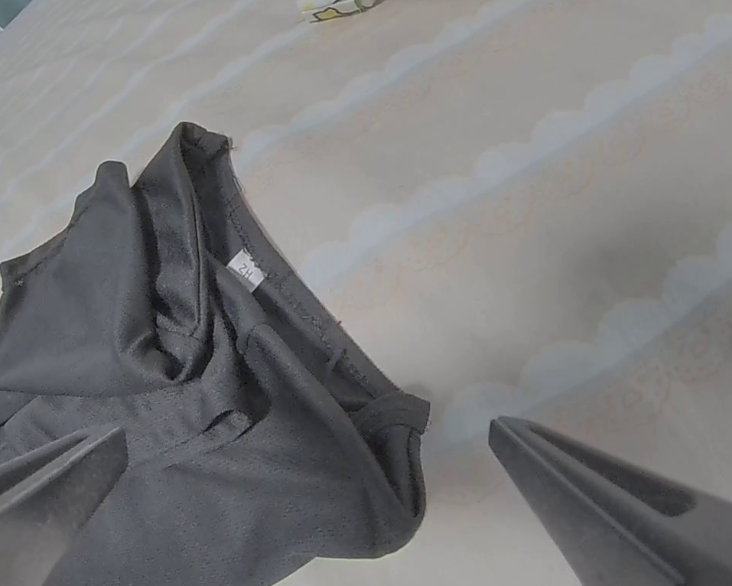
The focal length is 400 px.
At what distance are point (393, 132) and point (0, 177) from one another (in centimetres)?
42.6

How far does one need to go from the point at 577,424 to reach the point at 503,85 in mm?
138

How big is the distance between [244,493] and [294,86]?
0.647ft

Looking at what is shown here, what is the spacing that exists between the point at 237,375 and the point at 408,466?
7.0 cm

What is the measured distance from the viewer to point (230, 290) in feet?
0.53

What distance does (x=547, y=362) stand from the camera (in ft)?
0.42

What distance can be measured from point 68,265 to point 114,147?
4.30 inches

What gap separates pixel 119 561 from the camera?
0.453 feet

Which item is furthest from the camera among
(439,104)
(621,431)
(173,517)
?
(439,104)

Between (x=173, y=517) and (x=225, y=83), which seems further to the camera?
(x=225, y=83)

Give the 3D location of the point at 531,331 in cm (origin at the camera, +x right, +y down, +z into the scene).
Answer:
(5.6, 1.4, 13.2)

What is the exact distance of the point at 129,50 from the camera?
282 mm

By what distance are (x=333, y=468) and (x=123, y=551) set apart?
0.11m

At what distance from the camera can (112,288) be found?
0.16m

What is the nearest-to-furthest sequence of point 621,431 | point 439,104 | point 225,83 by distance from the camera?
1. point 621,431
2. point 439,104
3. point 225,83

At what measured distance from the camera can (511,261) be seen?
14.0 centimetres

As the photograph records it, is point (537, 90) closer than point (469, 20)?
Yes

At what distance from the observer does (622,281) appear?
127 mm

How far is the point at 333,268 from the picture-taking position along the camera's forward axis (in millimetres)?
160

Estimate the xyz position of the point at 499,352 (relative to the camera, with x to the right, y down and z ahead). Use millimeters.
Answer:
(45, 20, 133)

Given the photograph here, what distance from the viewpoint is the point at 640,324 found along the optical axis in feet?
0.40

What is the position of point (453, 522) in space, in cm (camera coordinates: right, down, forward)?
(3.0, 7.4, 12.2)
